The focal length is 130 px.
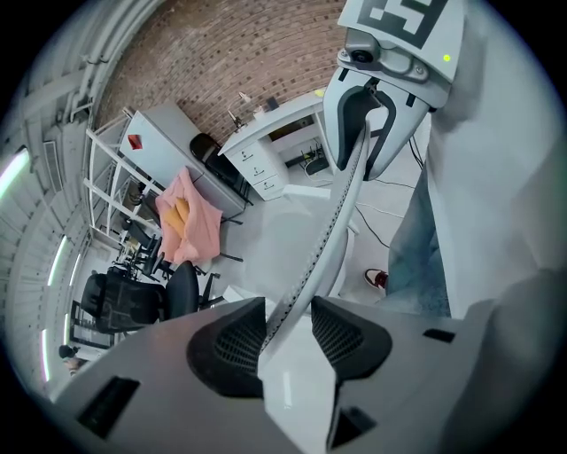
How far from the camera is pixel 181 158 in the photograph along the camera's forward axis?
3.077 ft

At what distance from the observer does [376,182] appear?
3.364ft

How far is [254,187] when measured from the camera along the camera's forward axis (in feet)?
4.535

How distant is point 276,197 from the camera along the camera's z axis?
4.963ft

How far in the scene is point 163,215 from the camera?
112.8 cm

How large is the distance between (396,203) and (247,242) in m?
1.407

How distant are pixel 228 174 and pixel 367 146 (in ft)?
4.898

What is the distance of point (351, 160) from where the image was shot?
0.403ft

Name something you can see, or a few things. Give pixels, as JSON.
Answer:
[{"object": "thin mesh backrest", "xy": [341, 222]}]

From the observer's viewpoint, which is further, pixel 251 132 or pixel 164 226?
pixel 164 226

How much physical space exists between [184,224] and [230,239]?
0.542 meters

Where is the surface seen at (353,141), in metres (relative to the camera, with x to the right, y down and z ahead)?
(0.077, -0.098, 0.124)

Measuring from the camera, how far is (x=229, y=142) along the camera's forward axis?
1.063m

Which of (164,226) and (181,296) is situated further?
(164,226)

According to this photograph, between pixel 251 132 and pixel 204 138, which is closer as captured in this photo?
pixel 251 132

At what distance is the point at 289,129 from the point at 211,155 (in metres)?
0.909

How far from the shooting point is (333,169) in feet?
4.057

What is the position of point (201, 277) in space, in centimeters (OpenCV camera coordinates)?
(-103.8, 60.3, 144.4)
